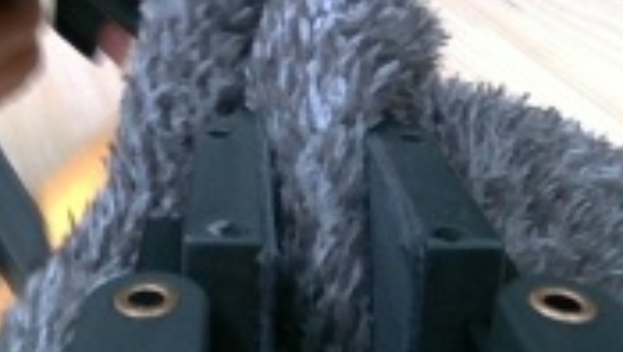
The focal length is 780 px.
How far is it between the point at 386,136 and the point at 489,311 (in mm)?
26

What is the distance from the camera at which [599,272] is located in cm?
10.6

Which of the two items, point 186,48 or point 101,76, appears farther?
point 101,76

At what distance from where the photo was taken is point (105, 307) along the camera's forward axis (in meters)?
0.07

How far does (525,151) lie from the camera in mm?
111

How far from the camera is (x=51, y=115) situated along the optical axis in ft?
1.22

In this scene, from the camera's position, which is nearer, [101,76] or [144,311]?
[144,311]

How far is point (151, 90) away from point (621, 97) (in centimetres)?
30.0

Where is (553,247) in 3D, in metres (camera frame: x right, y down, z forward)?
(0.031, 0.009, 0.106)

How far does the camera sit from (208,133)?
0.304 feet

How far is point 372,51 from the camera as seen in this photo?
0.315ft

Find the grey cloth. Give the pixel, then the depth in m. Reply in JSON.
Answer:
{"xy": [315, 30], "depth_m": 0.096}

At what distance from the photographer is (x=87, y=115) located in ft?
1.22

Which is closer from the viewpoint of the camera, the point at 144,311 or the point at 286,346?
the point at 144,311

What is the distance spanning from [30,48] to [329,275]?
17.8 centimetres

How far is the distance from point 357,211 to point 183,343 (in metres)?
0.03

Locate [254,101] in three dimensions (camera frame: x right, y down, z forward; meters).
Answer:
(-0.008, -0.010, 0.101)

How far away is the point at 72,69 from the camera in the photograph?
40.3 centimetres
